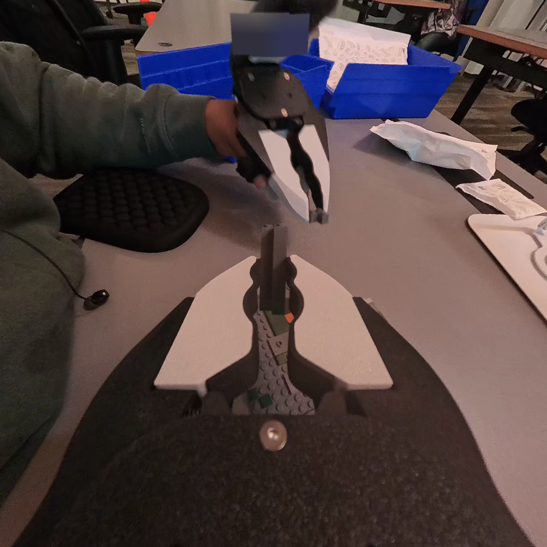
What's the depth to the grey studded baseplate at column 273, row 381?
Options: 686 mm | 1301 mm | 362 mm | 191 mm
191 mm
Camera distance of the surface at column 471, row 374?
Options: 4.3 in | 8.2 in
8.2 in
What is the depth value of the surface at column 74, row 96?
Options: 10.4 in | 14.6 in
10.4 in
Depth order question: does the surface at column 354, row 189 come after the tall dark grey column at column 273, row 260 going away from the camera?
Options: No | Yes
Yes
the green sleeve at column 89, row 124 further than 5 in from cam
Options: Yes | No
Yes
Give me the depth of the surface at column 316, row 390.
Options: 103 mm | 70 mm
70 mm
